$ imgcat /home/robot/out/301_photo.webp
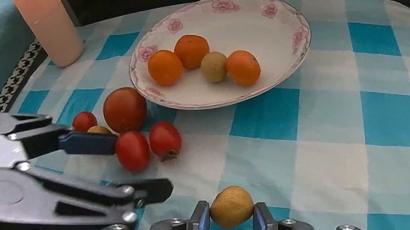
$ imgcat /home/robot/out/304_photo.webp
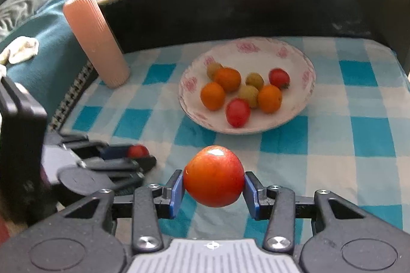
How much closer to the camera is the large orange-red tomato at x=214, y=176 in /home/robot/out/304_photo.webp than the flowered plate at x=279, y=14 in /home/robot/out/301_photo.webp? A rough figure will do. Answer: 6 in.
